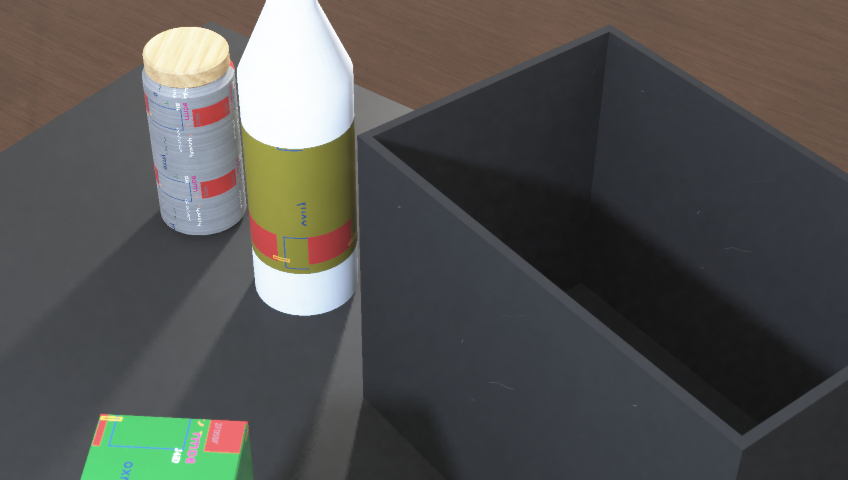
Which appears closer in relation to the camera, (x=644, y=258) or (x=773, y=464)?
(x=773, y=464)

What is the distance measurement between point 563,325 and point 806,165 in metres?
0.194

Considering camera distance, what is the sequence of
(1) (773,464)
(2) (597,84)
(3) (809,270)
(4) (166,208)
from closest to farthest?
(1) (773,464), (3) (809,270), (2) (597,84), (4) (166,208)

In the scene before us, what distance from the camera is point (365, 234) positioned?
878mm

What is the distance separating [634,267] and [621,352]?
1.000 feet

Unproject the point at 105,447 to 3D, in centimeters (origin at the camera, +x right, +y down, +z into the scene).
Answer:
(-14.5, 9.4, 65.7)

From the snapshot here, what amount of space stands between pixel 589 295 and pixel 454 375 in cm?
22.5

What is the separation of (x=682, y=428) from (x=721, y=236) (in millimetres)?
252

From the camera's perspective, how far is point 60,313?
1.038 metres

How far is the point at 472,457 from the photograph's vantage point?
34.72 inches

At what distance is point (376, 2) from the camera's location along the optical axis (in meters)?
2.817

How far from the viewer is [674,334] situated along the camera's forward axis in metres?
0.997

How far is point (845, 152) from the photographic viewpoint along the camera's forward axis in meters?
2.466

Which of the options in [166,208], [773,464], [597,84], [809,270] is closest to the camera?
[773,464]

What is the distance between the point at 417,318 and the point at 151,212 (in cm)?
33.9

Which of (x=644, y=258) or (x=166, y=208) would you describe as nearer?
(x=644, y=258)

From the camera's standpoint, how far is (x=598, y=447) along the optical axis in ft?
2.486

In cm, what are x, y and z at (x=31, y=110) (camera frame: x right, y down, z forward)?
(-68.8, -22.7, 253.1)

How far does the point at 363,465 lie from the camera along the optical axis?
3.062 feet

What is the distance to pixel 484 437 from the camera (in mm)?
858

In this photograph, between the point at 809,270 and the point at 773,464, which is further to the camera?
the point at 809,270

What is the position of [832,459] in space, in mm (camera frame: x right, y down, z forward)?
(208, 112, 736)

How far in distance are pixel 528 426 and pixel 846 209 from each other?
0.714 feet
